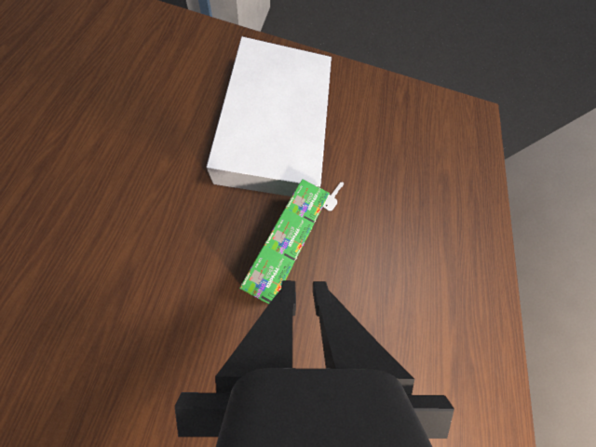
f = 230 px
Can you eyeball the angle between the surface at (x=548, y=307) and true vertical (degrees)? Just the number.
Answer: 0
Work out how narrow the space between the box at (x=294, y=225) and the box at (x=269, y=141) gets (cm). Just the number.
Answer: 0.5
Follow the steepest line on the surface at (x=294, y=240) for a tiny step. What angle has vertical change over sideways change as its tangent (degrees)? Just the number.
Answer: 0
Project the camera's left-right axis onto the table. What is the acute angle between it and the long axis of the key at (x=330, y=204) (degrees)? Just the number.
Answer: 55
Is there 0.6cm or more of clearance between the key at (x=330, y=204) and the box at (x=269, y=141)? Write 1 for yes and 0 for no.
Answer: 1
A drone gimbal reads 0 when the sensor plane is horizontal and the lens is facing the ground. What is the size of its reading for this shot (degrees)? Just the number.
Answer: 20
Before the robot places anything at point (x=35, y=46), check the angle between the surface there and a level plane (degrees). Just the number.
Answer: 0
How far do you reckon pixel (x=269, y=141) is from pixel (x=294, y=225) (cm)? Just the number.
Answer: 13.9
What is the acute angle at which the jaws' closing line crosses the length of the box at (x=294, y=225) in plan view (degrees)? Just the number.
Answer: 64
